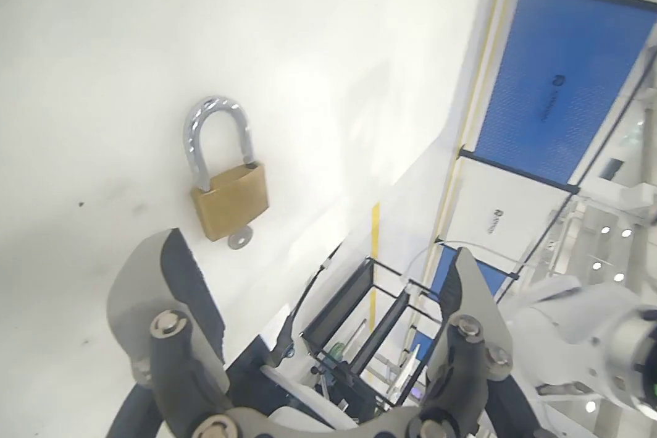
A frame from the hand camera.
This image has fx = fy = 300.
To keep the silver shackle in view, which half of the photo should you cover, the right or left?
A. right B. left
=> A
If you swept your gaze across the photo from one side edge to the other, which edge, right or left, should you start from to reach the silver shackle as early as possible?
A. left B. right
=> A
